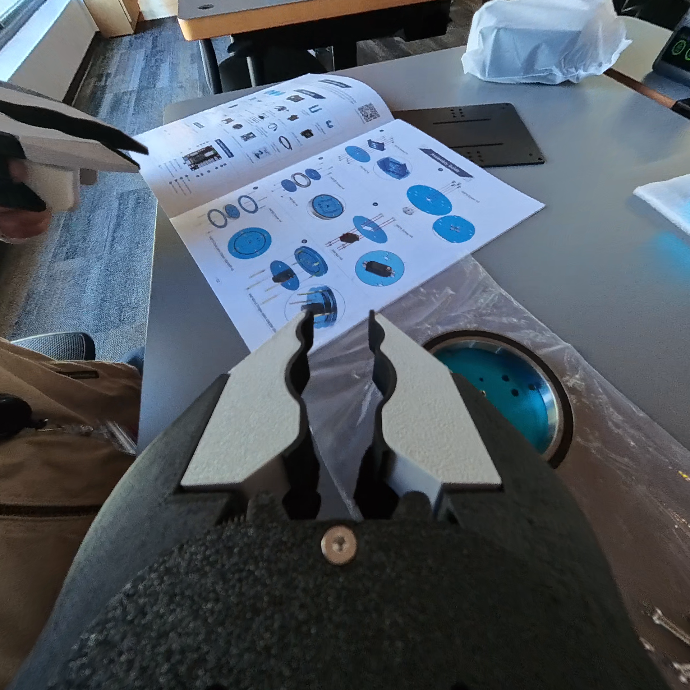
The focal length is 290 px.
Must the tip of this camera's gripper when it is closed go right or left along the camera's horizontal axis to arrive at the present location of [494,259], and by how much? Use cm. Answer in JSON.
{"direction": "right", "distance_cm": 12.3}

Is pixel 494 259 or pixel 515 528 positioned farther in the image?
pixel 494 259

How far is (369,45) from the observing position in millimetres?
2518

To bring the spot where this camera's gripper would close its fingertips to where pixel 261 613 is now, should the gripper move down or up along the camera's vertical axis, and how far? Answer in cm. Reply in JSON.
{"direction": "down", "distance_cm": 5.4}

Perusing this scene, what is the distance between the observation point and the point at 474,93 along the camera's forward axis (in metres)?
0.38

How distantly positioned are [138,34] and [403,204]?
15.692 feet

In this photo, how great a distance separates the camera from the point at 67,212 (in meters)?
1.65

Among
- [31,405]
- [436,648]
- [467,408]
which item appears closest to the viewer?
[436,648]

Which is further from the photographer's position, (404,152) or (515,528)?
(404,152)

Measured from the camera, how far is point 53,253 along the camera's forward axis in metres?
1.49

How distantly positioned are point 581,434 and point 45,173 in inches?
16.07

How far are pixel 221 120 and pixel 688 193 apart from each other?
484 mm

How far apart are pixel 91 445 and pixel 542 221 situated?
1.319ft

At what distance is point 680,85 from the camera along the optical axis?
355 mm

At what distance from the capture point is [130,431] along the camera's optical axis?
23.9 centimetres

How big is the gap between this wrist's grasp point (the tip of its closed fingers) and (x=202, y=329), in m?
0.13

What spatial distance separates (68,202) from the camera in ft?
0.77

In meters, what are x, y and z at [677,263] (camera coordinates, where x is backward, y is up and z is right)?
(-0.222, 0.062, 0.255)

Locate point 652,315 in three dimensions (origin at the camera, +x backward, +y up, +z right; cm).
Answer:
(-20.1, 2.1, 21.4)

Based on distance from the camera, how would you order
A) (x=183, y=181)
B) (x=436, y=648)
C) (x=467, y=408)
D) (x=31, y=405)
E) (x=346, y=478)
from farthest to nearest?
(x=183, y=181), (x=31, y=405), (x=346, y=478), (x=467, y=408), (x=436, y=648)

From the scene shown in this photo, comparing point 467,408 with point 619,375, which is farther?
point 619,375

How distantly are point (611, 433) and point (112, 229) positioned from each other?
6.886 feet

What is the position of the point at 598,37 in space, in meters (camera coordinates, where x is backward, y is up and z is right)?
(-0.337, 0.358, 0.295)

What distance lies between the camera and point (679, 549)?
0.450 ft

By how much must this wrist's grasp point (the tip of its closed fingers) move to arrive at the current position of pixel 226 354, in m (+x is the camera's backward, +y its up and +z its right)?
(-0.056, -0.022, -0.084)

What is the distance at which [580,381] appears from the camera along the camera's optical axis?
0.18 m

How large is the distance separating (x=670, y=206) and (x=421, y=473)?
350mm
